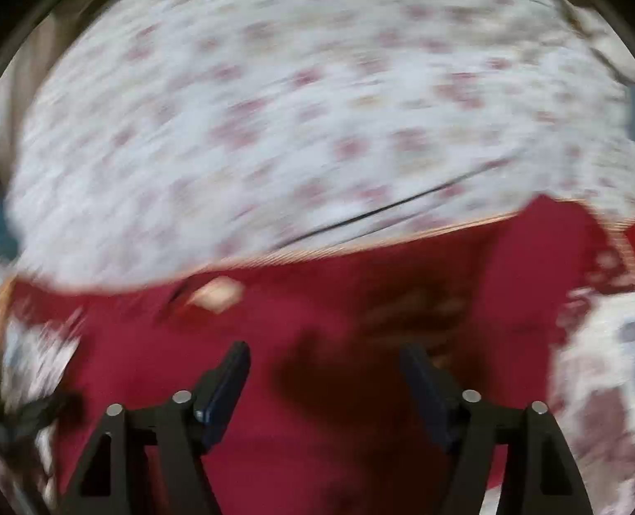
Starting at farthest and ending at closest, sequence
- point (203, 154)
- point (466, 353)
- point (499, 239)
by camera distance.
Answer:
point (203, 154) → point (499, 239) → point (466, 353)

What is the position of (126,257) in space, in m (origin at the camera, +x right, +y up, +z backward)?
(-0.302, 0.006, -0.321)

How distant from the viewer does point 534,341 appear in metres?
0.15

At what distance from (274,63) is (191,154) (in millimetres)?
149

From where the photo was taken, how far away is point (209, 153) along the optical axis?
26.5 cm

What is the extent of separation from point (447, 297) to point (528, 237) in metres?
0.13

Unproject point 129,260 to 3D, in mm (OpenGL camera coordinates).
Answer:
(-296, 2, -322)

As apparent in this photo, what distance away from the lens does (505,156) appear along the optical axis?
221 mm

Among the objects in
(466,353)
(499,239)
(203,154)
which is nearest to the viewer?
(466,353)

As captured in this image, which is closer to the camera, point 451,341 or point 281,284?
point 451,341

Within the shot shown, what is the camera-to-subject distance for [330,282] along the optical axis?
27.0cm

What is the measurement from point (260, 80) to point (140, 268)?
12.46 inches

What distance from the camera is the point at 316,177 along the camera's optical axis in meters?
0.26

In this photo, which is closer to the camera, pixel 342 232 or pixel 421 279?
pixel 421 279

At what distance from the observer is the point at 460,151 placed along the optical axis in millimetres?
231

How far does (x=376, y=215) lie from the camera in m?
0.27

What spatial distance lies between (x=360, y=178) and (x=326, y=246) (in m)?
0.09

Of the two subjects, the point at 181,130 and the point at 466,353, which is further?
the point at 181,130

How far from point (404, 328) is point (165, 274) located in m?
0.33

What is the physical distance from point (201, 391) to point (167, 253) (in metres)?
0.29

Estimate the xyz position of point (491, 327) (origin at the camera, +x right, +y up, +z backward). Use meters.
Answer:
(0.151, -0.058, -0.177)

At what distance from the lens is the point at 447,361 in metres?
0.17

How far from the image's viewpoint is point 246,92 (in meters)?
0.25
